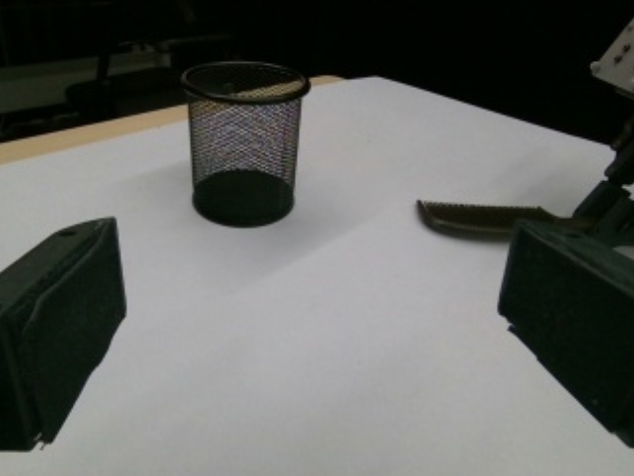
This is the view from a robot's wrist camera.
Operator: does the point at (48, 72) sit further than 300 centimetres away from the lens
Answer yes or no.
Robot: no
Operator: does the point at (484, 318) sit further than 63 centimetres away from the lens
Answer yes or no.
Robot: no
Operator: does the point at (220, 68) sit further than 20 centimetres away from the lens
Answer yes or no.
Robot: yes
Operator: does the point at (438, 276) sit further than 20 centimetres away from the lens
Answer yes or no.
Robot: yes
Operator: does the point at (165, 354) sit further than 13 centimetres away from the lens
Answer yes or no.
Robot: yes
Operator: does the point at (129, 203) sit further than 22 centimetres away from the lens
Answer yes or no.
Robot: yes
